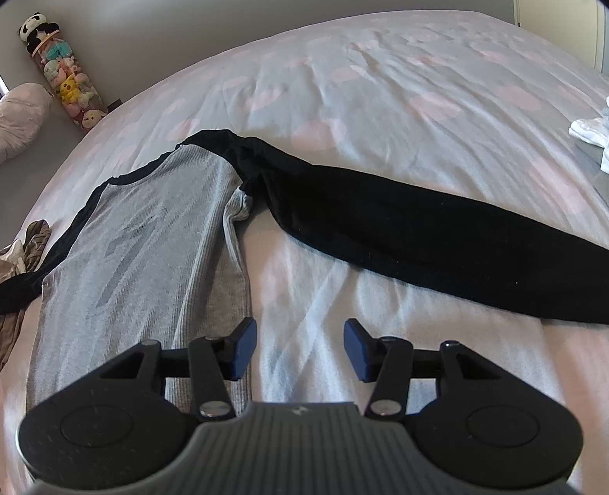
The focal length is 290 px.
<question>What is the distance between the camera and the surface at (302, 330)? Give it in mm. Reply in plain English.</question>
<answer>From the viewpoint of this photo, the surface at (302, 330) is 189 millimeters away.</answer>
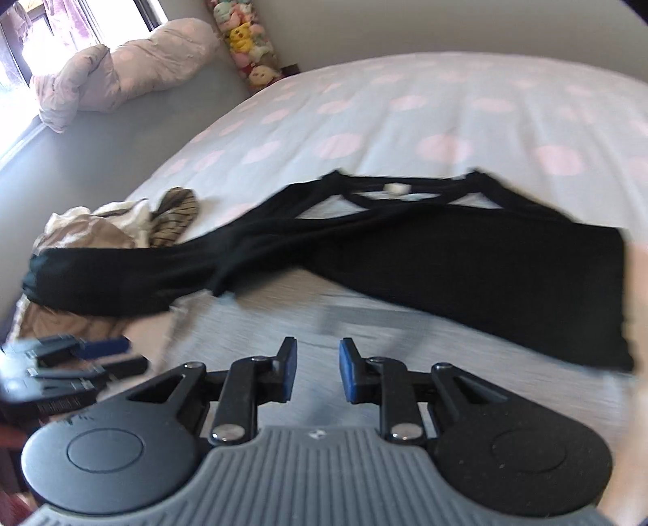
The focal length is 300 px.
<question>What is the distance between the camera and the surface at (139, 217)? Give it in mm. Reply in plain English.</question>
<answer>From the viewpoint of this photo, the surface at (139, 217) is 398 millimeters away.</answer>
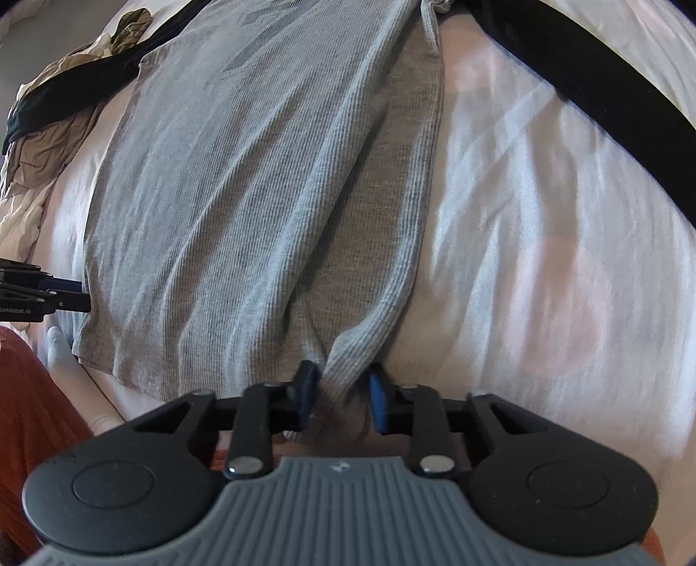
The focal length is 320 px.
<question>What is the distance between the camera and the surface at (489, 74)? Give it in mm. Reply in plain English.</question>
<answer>From the viewpoint of this photo, the surface at (489, 74) is 163 millimeters away.</answer>
